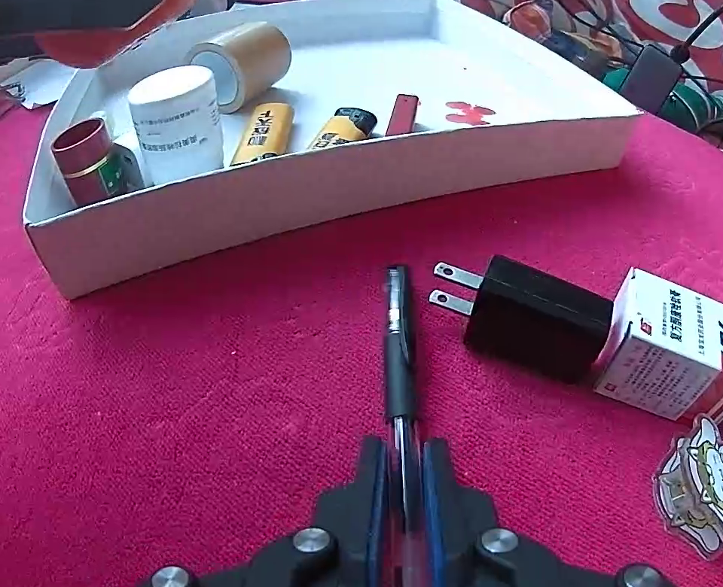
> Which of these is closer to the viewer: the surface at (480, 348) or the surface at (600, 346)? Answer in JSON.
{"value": "surface at (600, 346)"}
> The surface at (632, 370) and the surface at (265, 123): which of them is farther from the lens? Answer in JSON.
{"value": "surface at (265, 123)"}
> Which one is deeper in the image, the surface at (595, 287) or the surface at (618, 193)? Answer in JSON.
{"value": "surface at (618, 193)"}
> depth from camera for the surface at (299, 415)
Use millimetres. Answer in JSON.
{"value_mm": 136}
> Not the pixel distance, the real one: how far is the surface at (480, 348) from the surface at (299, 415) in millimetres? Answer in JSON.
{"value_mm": 62}
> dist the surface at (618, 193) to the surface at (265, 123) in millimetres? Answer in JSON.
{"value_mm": 191}
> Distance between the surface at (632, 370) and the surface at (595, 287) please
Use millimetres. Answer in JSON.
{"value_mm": 55}
